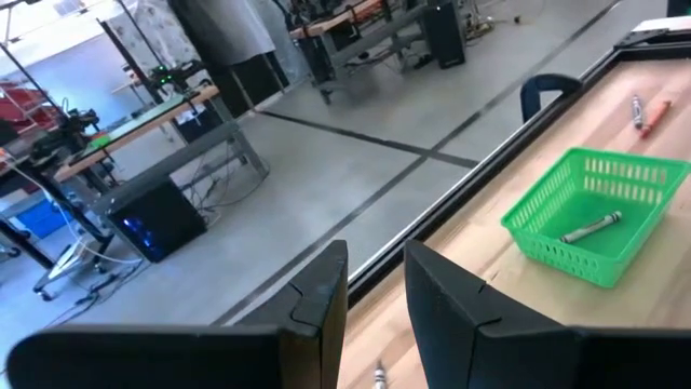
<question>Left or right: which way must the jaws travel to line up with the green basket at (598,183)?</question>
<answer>Right.</answer>
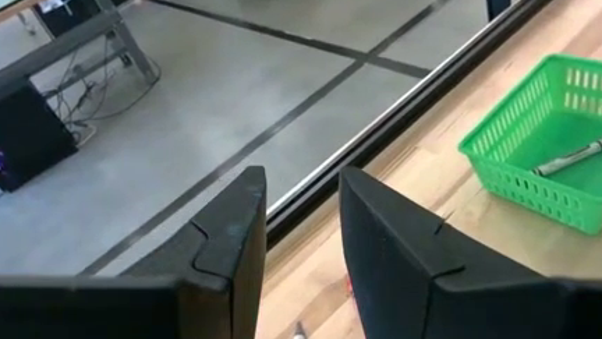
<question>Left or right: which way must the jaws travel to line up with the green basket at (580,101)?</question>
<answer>Right.</answer>
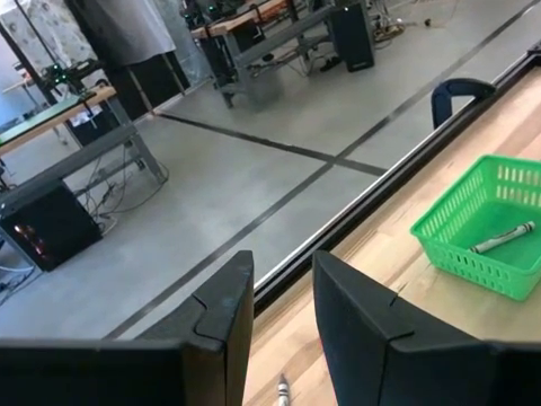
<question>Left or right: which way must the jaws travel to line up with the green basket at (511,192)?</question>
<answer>Right.</answer>
